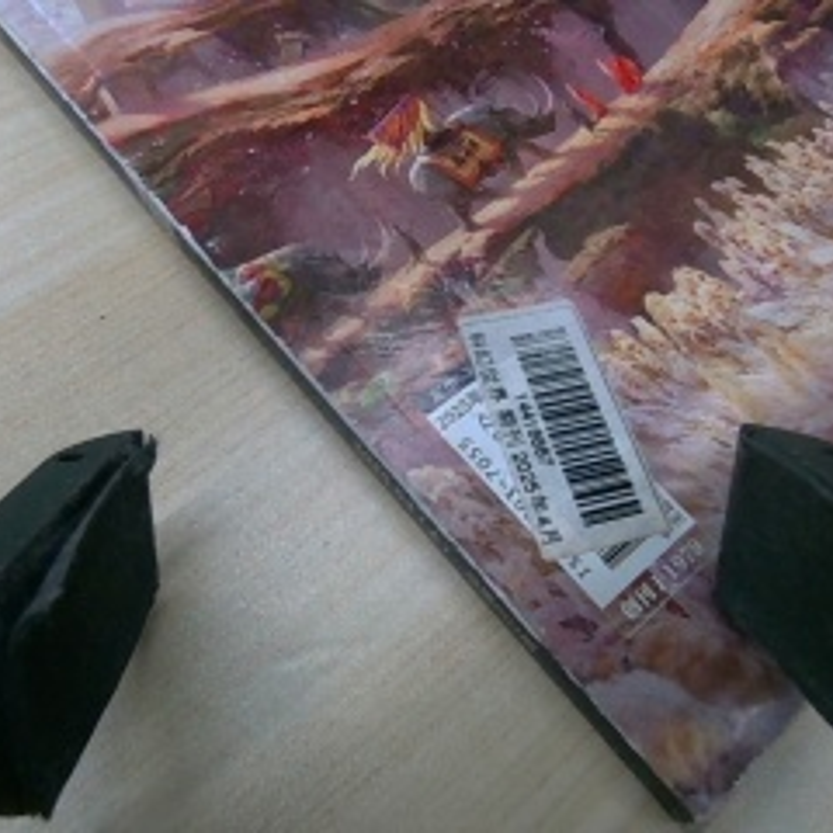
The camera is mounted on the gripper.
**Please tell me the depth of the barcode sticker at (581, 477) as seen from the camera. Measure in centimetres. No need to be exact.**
11 cm

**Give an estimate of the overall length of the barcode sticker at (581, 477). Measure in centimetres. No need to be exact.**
4 cm

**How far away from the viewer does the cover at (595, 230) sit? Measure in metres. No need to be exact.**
0.13 m

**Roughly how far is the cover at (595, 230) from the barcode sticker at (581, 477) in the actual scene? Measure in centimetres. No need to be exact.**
5 cm

